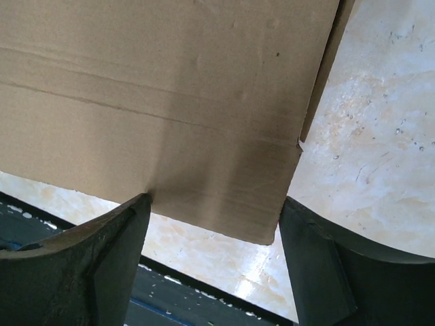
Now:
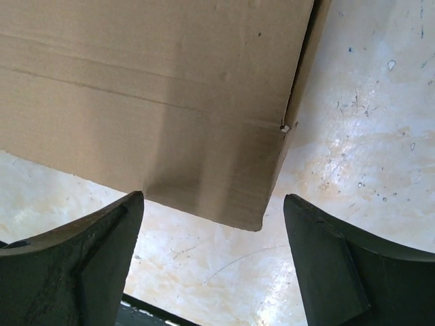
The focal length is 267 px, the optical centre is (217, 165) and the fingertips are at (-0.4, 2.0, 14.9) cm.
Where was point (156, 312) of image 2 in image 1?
[155, 267]
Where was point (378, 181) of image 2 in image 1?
[418, 128]
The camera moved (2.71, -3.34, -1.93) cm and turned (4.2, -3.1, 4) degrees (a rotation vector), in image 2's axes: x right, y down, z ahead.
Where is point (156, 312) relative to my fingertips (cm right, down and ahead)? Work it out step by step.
In image 1: (155, 267)
Lens distortion: small
With the camera's turn undone = (155, 267) rotated by (-4.2, 3.1, -4) degrees = (176, 293)
Parallax in x = 176 − 156 = 20 px
Pixels from centre = 176 − 217 = -41 px
Depth = (focal length × move right − pixels from centre × move ahead) / parallax = (267 × 2.71 − (-41) × (-1.93)) / 20 = (723.57 − 79.13) / 20 = 644.44 / 20 = 32.2 cm
Right of the camera ≈ -7.4 cm
Down from the camera ≈ 18.0 cm
From the fingertips = (right, down, depth) − fingertips = (-7.4, 18.0, 32.2) − (-0.4, 2.0, 14.9) = (-7.0, 16.0, 17.3) cm
Is that point where the fingertips would close? no
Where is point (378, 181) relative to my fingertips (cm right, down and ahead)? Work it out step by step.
In image 1: (418, 128)
Lens distortion: small
With the camera's turn undone = (418, 128) rotated by (-4.2, 3.1, -4) degrees = (437, 132)
Parallax in x = 437 − 378 = 59 px
Pixels from centre = 437 − 217 = 220 px
Depth = (focal length × move right − pixels from centre × move ahead) / parallax = (267 × 2.71 − 220 × (-1.93)) / 59 = (723.57 − (-424.6)) / 59 = 1148.17 / 59 = 19.5 cm
Right of the camera = (x − centre x) × depth / focal length = (378 − 217) × 19.5 / 267 = 11.8 cm
Down from the camera = (y − centre y) × depth / focal length = (181 − 165) × 19.5 / 267 = 1.2 cm
From the fingertips = (right, down, depth) − fingertips = (11.8, 1.2, 19.5) − (-0.4, 2.0, 14.9) = (12.2, -0.8, 4.6) cm
Is that point where the fingertips would close? no
